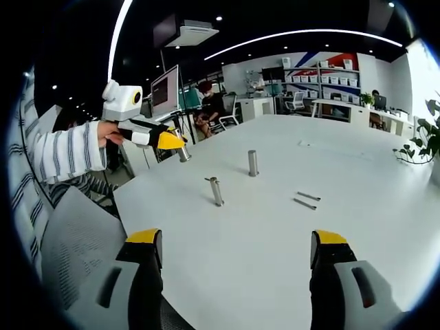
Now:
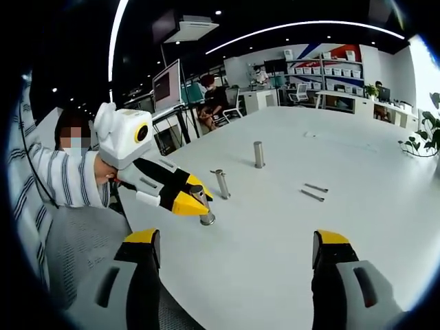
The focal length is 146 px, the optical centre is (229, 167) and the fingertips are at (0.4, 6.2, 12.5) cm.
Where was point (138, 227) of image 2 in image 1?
[135, 229]
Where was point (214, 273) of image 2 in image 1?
[209, 277]
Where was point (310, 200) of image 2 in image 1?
[303, 208]
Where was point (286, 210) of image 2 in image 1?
[278, 218]
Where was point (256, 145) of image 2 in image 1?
[251, 153]
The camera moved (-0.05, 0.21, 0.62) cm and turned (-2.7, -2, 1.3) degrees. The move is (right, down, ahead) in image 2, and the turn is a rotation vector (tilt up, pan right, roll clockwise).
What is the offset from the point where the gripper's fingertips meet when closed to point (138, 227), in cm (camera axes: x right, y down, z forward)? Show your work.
Same point in image 1: (135, 229)
Lens distortion: too large to triangulate
Estimated depth ≈ 25.0 cm
Right of the camera ≈ -19.6 cm
Down from the camera ≈ 12.8 cm
From the fingertips = (right, down, depth) - fingertips = (-19.6, 12.8, 25.0) - (0.4, 6.2, 12.5) = (-20.0, 6.6, 12.5) cm
Is that point where the fingertips would close? no
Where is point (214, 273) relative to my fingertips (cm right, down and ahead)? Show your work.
Same point in image 1: (209, 277)
Lens distortion: too large to triangulate
Estimated depth ≈ 15.7 cm
Right of the camera ≈ -2.0 cm
Down from the camera ≈ 14.3 cm
From the fingertips = (right, down, depth) - fingertips = (-2.0, 14.3, 15.7) - (0.4, 6.2, 12.5) = (-2.4, 8.1, 3.2) cm
Is that point where the fingertips would close? no
